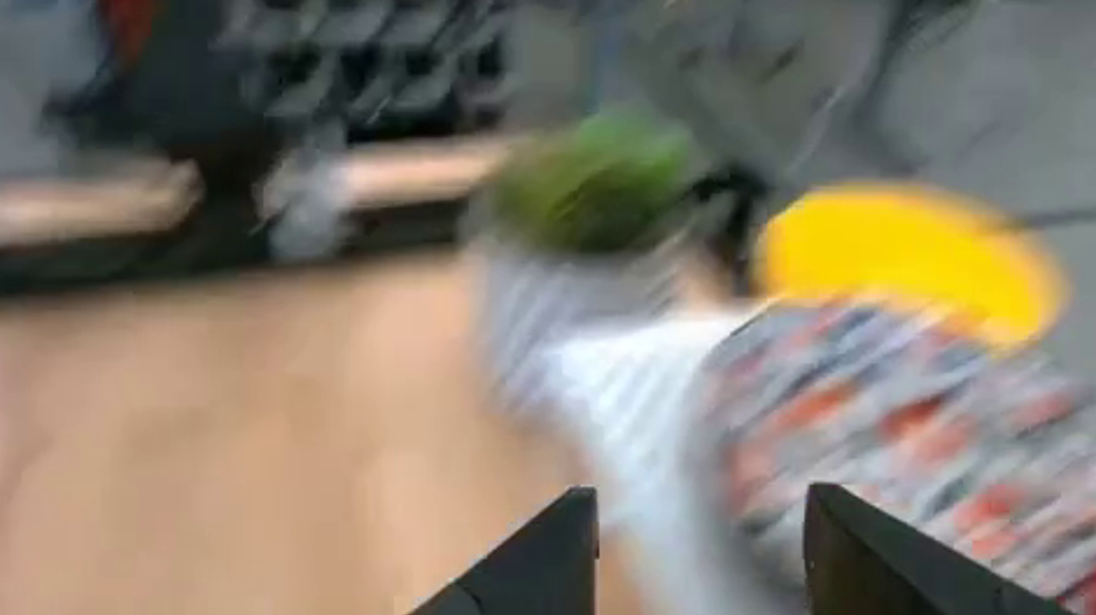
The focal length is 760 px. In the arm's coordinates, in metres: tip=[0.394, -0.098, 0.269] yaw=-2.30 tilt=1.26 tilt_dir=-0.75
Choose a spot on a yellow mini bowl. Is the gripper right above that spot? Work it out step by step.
Yellow mini bowl: at (894, 243)
Spot straight below the gripper: below the image
Gap right in the image ≈ 0.126 m
Gap up in the image ≈ 0.259 m
Image right, in the arm's axes = (cos(yaw), sin(yaw)) = (cos(-2.30), sin(-2.30)) = (-0.666, -0.746)
Image up, in the arm's axes = (-sin(yaw), cos(yaw)) = (0.746, -0.666)
Move = gap right × image right + gap up × image up = 0.126 × (-0.666, -0.746) + 0.259 × (0.746, -0.666) = (0.109, -0.266) m
Goal = tip + move = (0.394, -0.098) + (0.109, -0.266) = (0.503, -0.364) m
Length of the move = √(0.109² + (-0.266)²) = 0.287 m
Lined up (within 0.02 m)? 0.287 ≥ 0.02, so no
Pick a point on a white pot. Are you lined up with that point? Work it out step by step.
White pot: at (553, 297)
Spot straight below the gripper: below the image
Gap right in the image ≈ -0.041 m
Gap up in the image ≈ 0.286 m
Image right, in the arm's axes = (cos(yaw), sin(yaw)) = (cos(-2.30), sin(-2.30)) = (-0.666, -0.746)
Image up, in the arm's axes = (-sin(yaw), cos(yaw)) = (0.746, -0.666)
Move = gap right × image right + gap up × image up = -0.041 × (-0.666, -0.746) + 0.286 × (0.746, -0.666) = (0.241, -0.160) m
Goal = tip + move = (0.394, -0.098) + (0.241, -0.160) = (0.635, -0.258) m
Length of the move = √(0.241² + (-0.160)²) = 0.289 m
Lined up (within 0.02 m)? 0.289 ≥ 0.02, so no
